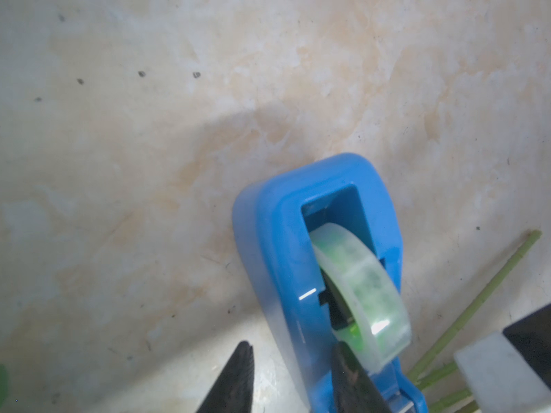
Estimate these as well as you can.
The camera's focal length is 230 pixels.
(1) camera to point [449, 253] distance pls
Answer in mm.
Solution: around 152 millimetres
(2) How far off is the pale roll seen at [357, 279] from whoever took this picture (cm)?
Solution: around 7.6 centimetres
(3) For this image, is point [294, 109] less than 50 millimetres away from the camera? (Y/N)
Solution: N
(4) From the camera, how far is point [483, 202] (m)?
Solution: around 0.163 metres
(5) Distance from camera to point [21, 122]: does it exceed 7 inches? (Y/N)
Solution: N
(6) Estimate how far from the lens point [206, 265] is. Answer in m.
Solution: around 0.105 metres
